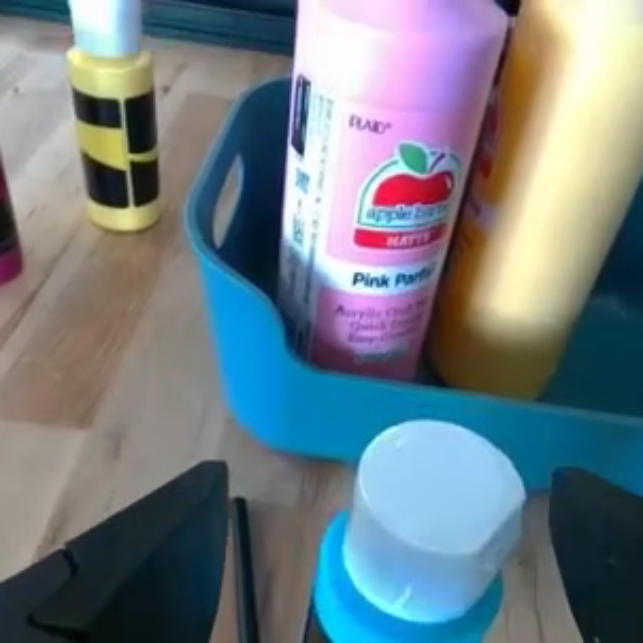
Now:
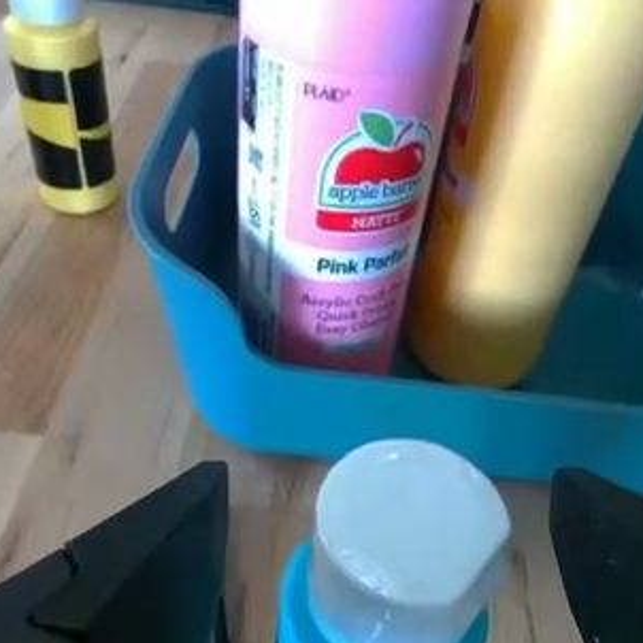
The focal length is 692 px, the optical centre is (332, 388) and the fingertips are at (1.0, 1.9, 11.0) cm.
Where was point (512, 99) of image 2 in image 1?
[533, 135]
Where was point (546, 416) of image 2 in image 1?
[557, 425]
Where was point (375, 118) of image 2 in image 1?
[412, 148]
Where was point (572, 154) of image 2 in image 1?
[588, 186]
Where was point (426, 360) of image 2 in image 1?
[446, 376]
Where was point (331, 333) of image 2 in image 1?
[361, 342]
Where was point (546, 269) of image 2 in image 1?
[561, 291]
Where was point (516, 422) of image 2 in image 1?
[530, 430]
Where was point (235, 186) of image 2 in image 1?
[281, 205]
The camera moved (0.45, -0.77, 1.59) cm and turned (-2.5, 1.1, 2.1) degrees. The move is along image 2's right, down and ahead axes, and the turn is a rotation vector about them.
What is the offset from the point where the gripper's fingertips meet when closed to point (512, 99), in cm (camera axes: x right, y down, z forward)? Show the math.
Same point in image 1: (533, 135)
Lens distortion: small
Without the rotation = (533, 135) rotated by (2.5, -1.1, -2.1) degrees = (512, 95)
Parallax in y = 95 − 99 = -4 px, too small to triangulate
Depth ≈ 17.6 cm
Right of the camera = (x − centre x) × depth ÷ focal length = (512 − 332) × 17.6 ÷ 692 = 4.6 cm
Down from the camera = (y − centre y) × depth ÷ focal length = (99 − 388) × 17.6 ÷ 692 = -7.4 cm
From the fingertips = (right, down, depth) − fingertips = (4.6, -7.4, 17.6) − (1.0, 1.9, 11.0) = (3.6, -9.3, 6.6) cm
Would closing now pinch that exact spot? no
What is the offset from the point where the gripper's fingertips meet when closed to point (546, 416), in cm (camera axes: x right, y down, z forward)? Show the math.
Same point in image 1: (557, 425)
Lens distortion: small
Without the rotation = (557, 425) rotated by (2.5, -1.1, -2.1) degrees = (543, 387)
Parallax in y = 387 − 416 = -29 px
Pixels from centre = 387 − 388 = -1 px
Depth = (focal length × move down − pixels from centre × move ahead) ÷ parallax = (692 × (-0.77) − (-1) × 1.59) ÷ (-29) = (-532.84 − (-1.59)) ÷ (-29) = -531.25 ÷ (-29) = 18.3 cm
Right of the camera = (x − centre x) × depth ÷ focal length = (546 − 332) × 18.3 ÷ 692 = 5.7 cm
Down from the camera = (y − centre y) × depth ÷ focal length = (416 − 388) × 18.3 ÷ 692 = 0.7 cm
From the fingertips = (right, down, depth) − fingertips = (5.7, 0.7, 18.3) − (1.0, 1.9, 11.0) = (4.7, -1.2, 7.3) cm
Would closing now pinch that exact spot? no
